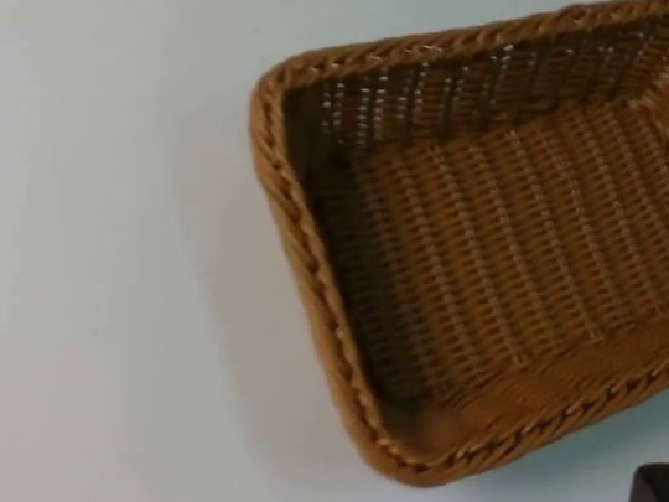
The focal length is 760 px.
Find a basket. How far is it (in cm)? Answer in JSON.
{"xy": [310, 254], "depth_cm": 33.5}
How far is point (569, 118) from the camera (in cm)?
46.9
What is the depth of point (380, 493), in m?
0.364
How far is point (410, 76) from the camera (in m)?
0.389
